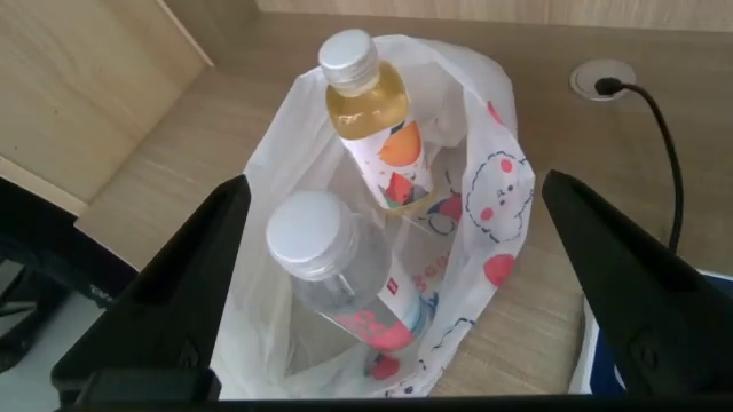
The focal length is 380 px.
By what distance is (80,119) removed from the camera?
1.658ft

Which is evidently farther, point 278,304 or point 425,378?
point 278,304

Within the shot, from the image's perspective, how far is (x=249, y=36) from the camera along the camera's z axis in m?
0.64

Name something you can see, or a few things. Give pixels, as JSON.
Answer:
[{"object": "water bottle", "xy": [332, 275]}]

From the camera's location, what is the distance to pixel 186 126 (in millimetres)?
598

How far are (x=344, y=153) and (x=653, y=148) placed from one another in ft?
0.93

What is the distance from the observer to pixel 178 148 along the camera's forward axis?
574mm

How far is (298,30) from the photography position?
0.65 m

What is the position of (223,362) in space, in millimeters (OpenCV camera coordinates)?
(-99, 110, 264)

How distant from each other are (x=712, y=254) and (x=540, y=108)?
201mm

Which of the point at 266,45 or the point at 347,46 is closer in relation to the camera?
the point at 347,46

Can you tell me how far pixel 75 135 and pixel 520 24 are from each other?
597 mm

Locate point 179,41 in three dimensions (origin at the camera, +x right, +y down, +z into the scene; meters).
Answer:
(-0.284, -0.251, 0.574)

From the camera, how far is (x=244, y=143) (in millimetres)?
528

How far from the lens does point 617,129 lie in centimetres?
36.0

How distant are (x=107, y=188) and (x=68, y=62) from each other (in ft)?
0.58

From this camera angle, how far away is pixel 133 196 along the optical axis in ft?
1.77

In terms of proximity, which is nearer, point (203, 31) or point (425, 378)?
point (425, 378)
